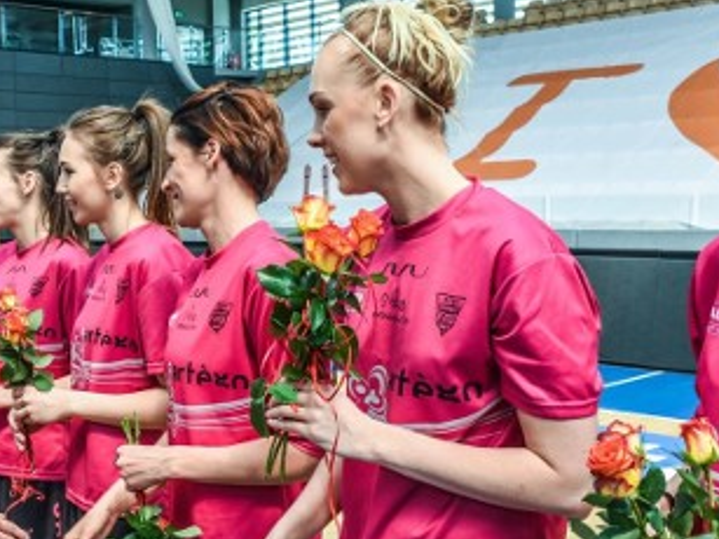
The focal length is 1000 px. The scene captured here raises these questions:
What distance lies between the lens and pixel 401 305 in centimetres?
165

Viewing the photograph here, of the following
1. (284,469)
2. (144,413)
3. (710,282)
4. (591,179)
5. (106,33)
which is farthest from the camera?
(106,33)

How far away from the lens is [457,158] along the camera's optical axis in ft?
43.9

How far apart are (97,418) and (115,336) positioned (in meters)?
0.23

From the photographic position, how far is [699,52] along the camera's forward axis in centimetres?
1292

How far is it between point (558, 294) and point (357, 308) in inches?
11.9

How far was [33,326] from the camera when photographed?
2518 mm

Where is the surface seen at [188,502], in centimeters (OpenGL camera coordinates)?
(-36, -50, -207)

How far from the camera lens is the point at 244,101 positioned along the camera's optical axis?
7.28 ft

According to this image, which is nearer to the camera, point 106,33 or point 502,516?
point 502,516

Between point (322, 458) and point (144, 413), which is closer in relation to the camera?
point (322, 458)

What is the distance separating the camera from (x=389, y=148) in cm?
168

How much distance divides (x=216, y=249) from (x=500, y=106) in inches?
478

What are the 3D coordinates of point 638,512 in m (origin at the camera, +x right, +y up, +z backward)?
(0.33, -0.29, -1.19)

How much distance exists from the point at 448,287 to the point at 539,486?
13.2 inches

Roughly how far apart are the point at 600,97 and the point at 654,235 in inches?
163

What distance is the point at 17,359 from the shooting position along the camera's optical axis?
2514 millimetres

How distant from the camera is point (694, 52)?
1297cm

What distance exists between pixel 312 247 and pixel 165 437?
91 cm

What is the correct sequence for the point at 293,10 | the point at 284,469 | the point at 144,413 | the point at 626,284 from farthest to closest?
the point at 293,10 → the point at 626,284 → the point at 144,413 → the point at 284,469

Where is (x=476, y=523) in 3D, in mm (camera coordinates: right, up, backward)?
(184, -401, -1568)

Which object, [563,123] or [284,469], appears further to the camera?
[563,123]

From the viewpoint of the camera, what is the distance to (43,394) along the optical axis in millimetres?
2434
